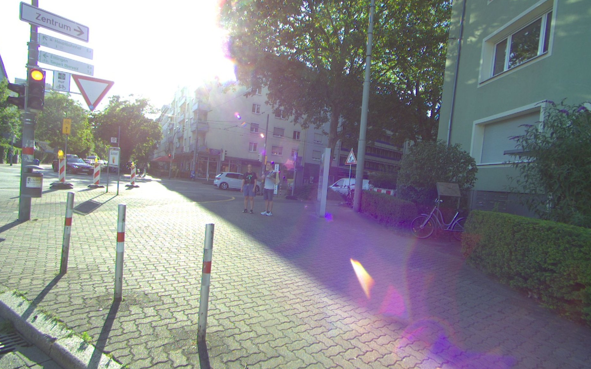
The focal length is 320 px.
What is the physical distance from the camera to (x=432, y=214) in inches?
338

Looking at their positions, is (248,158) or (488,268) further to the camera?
(248,158)

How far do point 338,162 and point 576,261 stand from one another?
5238cm

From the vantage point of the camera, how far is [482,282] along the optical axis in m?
5.01

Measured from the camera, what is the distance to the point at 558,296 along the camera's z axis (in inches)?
149

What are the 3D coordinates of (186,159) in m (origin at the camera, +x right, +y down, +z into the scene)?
(-16.81, -3.63, 48.60)

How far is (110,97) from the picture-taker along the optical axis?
760cm

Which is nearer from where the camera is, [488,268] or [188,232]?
[488,268]

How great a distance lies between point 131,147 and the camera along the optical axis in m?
42.4

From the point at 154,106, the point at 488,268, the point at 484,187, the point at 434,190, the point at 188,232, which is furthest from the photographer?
the point at 154,106

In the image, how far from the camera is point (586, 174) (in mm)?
4643

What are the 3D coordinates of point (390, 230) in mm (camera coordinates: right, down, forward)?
(2889, 1360, 9548)

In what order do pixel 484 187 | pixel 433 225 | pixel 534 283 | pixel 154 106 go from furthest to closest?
pixel 154 106 > pixel 484 187 > pixel 433 225 > pixel 534 283

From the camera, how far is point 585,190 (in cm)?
470

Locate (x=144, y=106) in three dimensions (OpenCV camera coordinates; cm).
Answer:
(-2063, -1019, 4325)

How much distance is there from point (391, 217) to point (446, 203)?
168cm

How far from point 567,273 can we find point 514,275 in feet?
3.33

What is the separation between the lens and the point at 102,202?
10347 millimetres

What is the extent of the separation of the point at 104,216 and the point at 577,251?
9051mm

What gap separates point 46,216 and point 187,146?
42.3 m

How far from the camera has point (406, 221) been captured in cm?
882

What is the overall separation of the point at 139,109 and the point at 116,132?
4.17 metres

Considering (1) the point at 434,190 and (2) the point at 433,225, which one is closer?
(2) the point at 433,225
